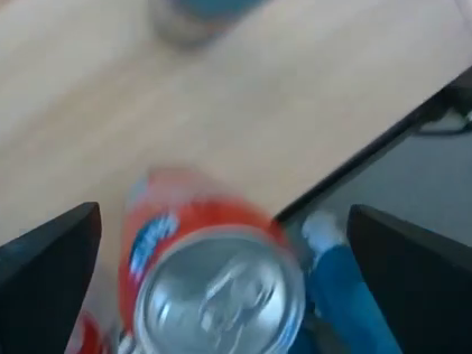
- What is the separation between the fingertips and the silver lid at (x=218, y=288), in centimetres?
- 2.1 cm
